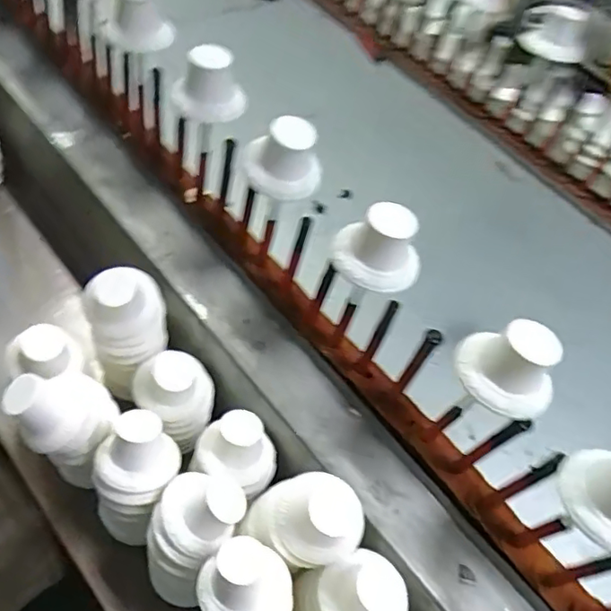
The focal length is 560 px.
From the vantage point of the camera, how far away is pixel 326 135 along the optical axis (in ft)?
4.752

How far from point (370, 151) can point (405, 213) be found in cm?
83.9

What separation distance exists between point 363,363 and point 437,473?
0.527 feet

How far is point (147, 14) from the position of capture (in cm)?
74.0

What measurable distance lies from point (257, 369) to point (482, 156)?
72.4 cm

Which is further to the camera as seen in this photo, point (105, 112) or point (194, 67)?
point (105, 112)

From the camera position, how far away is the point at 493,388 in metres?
0.548

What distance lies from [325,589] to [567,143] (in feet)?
3.175

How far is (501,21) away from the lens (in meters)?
1.188

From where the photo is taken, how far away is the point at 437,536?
2.137 ft

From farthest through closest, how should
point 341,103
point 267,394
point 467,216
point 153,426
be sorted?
point 341,103 → point 467,216 → point 267,394 → point 153,426

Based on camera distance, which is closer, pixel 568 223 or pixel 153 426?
pixel 153 426

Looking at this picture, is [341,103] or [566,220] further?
[341,103]

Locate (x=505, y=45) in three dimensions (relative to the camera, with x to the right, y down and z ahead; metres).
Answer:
(0.412, -0.540, 1.252)

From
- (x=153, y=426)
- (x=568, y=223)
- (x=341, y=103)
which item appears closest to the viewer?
(x=153, y=426)

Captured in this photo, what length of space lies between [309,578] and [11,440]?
0.462m

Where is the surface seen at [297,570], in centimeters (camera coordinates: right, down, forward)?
(-1.0, 30.4, 63.2)

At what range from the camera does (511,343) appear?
54.3cm

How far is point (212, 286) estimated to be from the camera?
31.10 inches

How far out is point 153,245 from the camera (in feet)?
2.597

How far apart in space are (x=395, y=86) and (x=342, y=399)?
2.576 ft

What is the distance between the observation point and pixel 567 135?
3.804 ft

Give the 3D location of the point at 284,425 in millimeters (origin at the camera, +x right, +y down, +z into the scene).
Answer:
(-27, 152, 700)
